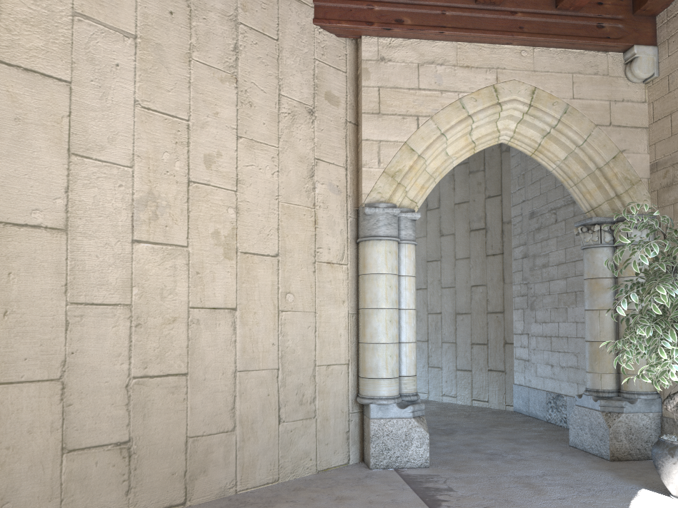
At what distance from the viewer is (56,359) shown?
2795mm

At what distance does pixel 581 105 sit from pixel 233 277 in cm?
283

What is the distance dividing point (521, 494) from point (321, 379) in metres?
1.40

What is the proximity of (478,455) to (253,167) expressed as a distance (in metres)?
2.58

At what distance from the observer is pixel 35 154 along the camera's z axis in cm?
281

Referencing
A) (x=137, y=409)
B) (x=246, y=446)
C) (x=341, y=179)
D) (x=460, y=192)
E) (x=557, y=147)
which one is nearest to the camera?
(x=137, y=409)

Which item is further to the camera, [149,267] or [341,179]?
[341,179]

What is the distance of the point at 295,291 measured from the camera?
3.95m

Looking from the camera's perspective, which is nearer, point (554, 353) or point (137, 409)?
point (137, 409)

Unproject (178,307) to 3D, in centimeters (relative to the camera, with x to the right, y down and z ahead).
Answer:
(-83, 28, 330)

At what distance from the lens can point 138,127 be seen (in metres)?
3.21

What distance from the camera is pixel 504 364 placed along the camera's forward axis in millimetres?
7030

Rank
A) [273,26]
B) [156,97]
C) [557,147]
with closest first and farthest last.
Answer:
[156,97]
[273,26]
[557,147]

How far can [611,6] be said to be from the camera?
458cm

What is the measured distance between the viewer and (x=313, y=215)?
4.13 meters

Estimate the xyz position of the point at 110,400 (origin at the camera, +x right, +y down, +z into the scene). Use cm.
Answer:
(-108, 69, 296)

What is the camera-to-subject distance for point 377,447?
407 centimetres

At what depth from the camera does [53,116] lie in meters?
2.89

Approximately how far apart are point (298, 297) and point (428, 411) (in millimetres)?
3482

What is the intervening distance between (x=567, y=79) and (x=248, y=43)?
2.32 m

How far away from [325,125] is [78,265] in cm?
199

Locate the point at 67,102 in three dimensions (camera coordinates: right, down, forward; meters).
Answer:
(-1.24, -0.69, 2.94)

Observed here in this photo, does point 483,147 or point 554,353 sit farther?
point 554,353
